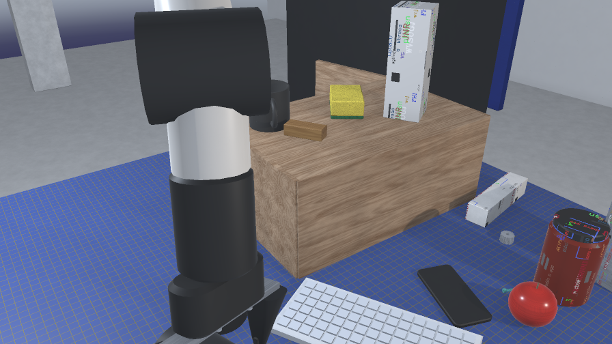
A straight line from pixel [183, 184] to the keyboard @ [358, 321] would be 21.1 in long.
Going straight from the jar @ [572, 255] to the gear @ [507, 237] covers 7.7 in.
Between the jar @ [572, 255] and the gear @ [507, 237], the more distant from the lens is the gear.
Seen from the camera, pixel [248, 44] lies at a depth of 11.8 in.
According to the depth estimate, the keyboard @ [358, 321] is 30.8 in from the camera.
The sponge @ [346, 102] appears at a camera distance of 39.5 in.
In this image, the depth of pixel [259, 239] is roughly 38.6 in.
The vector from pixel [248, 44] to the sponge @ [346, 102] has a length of 28.3 in.
